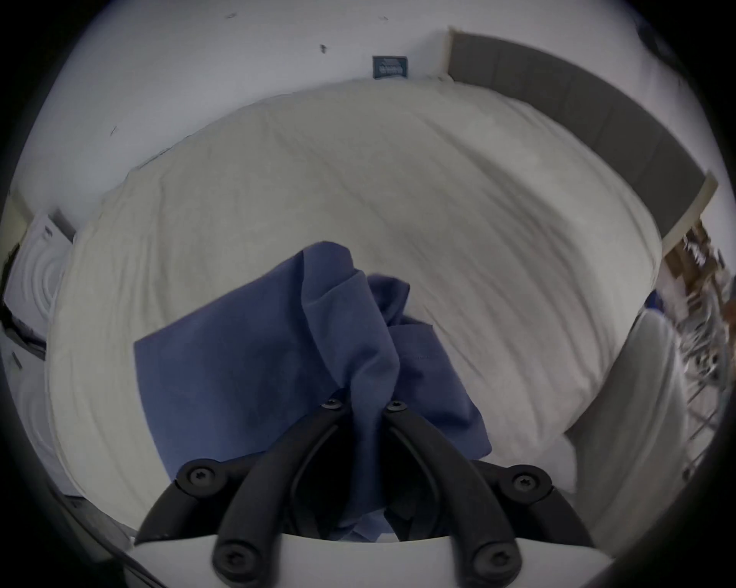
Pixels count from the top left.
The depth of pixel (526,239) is 20.6 centimeters.
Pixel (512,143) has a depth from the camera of 31.4 centimeters.
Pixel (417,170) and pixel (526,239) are 16.4 centimeters apart.
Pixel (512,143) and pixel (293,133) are 43.5 centimeters apart.
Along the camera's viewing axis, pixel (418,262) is 19.4 centimeters out.
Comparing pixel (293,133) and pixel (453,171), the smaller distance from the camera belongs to pixel (453,171).
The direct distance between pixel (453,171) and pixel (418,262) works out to 17.0 centimeters.
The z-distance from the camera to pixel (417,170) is 25.4 centimeters.
